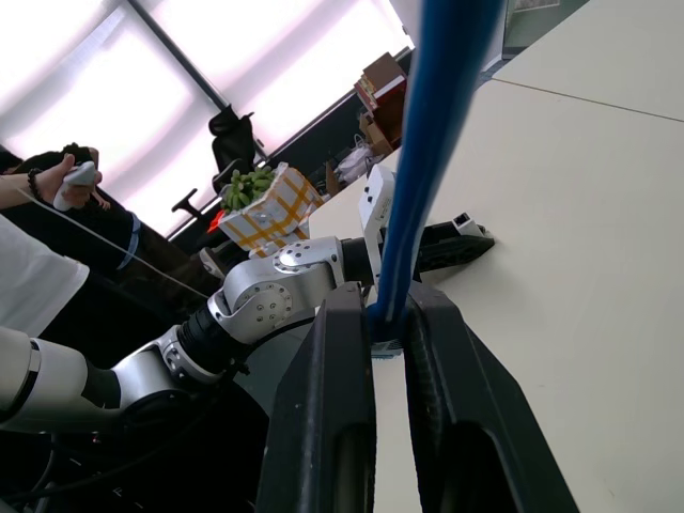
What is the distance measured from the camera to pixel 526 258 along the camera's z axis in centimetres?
34.0

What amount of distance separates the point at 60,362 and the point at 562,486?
348mm

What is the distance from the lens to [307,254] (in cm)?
34.9

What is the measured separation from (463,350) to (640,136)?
0.386 m

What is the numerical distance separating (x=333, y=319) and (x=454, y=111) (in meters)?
0.040

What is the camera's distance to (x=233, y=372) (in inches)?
14.69

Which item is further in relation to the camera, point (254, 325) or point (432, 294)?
point (254, 325)

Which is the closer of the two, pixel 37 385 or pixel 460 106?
pixel 460 106

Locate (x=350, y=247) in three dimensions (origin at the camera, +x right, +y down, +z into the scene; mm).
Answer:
(12, -8, 359)

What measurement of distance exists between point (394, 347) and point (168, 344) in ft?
1.061

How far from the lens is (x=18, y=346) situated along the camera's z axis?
29.1 cm

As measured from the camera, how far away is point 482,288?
34.4 centimetres

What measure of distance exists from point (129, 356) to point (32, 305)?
25.33 inches

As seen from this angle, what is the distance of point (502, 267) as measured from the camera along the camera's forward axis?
34.9cm

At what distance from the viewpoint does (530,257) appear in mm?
338

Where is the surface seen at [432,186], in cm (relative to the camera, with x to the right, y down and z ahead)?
(1.4, -1.0, 6.0)

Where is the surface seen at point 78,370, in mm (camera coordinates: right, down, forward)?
(-196, 86, 317)

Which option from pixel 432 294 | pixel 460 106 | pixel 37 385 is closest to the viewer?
pixel 460 106

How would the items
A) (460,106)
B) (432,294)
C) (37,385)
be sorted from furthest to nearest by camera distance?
1. (37,385)
2. (432,294)
3. (460,106)

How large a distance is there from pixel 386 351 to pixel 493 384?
0.030 m

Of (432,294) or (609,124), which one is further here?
(609,124)

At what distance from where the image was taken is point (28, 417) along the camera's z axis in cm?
28.8

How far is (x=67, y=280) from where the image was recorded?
0.899m
